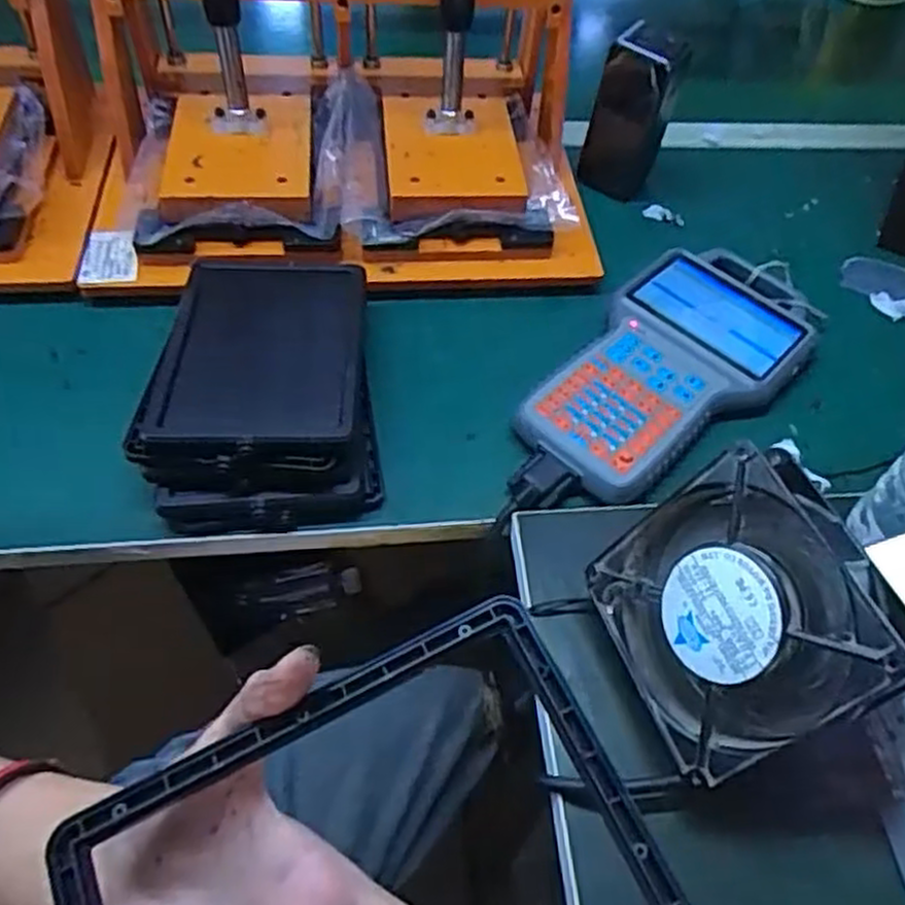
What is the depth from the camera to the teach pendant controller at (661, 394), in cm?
54.6
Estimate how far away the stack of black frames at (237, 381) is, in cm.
49.5
